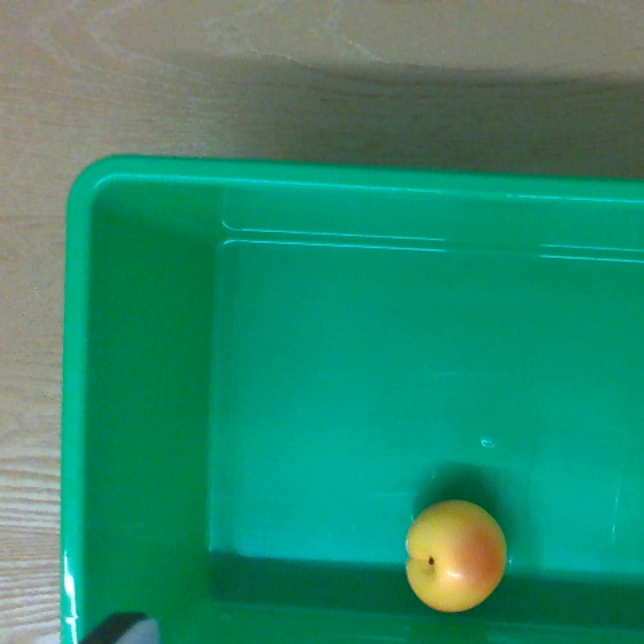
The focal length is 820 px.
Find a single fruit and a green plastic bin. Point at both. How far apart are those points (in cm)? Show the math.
Single fruit: pixel (456, 556), depth ≈ 46.0 cm
Green plastic bin: pixel (138, 403), depth ≈ 42.9 cm
Offset in the image plane ≈ 18.8 cm
Depth offset = 46.0 − 42.9 = 3.1 cm
Straight-line distance = √(offset in the image plane² + depth offset²) = √(18.8² + 3.1²) = 19.1 cm
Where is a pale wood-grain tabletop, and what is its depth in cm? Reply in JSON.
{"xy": [400, 69], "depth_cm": 49.0}
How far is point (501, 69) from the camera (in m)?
0.488
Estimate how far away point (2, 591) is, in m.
0.529
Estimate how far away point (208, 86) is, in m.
0.495
